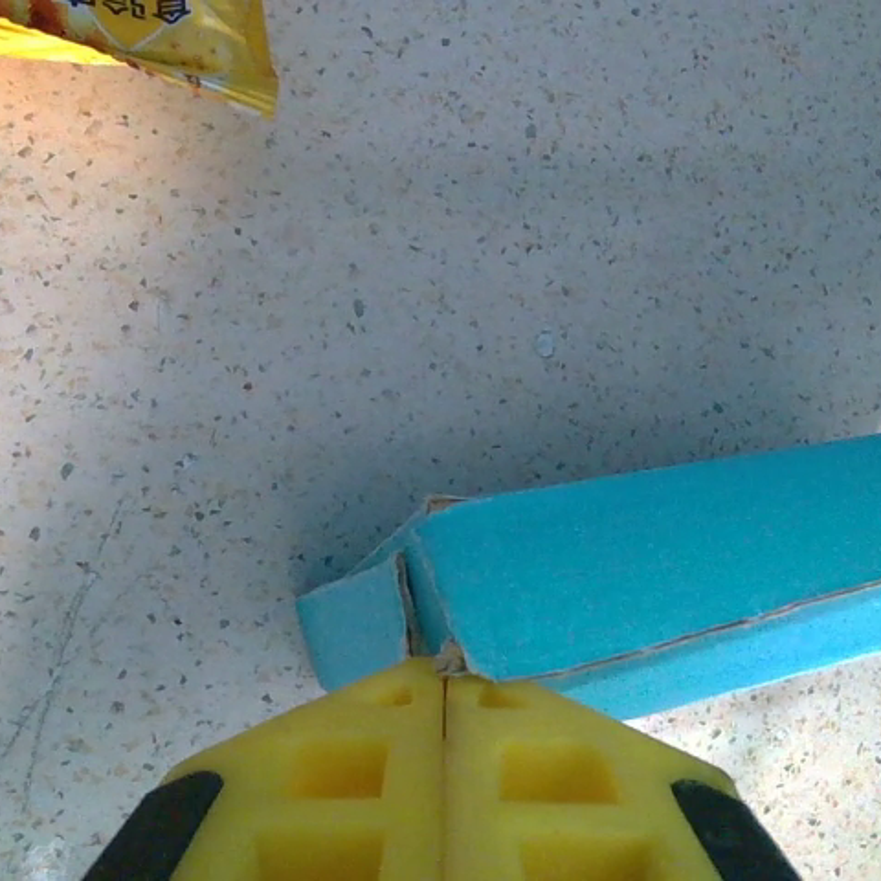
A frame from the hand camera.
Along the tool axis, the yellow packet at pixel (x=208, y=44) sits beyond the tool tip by 134 mm.
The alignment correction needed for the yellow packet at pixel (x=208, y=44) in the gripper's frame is 60 mm left and 80 mm up.
